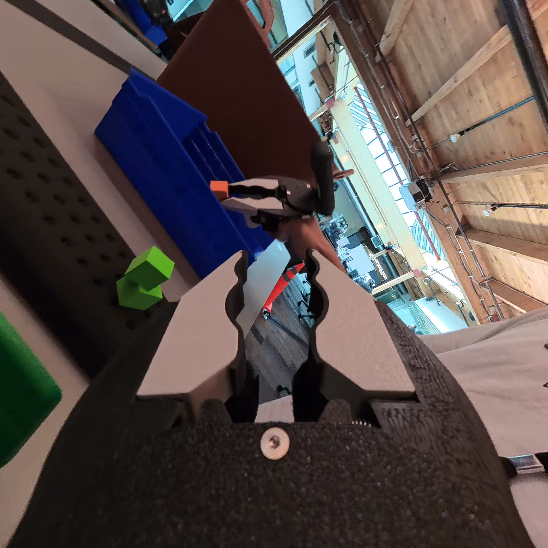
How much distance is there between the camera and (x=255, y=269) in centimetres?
59.8

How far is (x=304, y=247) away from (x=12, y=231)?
1.110 feet

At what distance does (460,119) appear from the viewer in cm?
351.3

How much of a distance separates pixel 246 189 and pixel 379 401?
1.266ft

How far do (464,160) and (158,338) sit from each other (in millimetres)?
5342

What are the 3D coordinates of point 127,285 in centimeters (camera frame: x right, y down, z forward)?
(-13.0, 1.0, 22.0)

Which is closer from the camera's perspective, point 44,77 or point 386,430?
point 386,430

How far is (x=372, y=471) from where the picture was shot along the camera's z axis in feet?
0.149

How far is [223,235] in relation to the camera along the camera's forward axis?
348 millimetres

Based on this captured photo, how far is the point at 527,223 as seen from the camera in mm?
3302

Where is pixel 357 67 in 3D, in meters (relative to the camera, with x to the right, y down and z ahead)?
(1.527, -3.741, 4.372)

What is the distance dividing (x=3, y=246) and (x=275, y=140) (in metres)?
0.483

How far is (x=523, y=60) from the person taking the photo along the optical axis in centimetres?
181.4

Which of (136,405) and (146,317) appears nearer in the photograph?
(136,405)

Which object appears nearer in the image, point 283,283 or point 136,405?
point 136,405

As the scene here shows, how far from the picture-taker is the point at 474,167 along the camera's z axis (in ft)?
12.053

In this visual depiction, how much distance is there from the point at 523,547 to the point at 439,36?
15.872ft

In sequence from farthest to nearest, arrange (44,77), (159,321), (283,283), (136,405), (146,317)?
1. (283,283)
2. (44,77)
3. (146,317)
4. (159,321)
5. (136,405)

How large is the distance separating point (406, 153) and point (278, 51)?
3.154 metres

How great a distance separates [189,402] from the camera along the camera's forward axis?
6.3 cm

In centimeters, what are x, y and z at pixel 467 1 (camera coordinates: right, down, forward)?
(203.1, -286.6, 250.0)

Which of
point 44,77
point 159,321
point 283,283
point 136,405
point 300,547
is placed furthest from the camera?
point 283,283

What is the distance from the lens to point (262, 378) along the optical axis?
228.4 centimetres
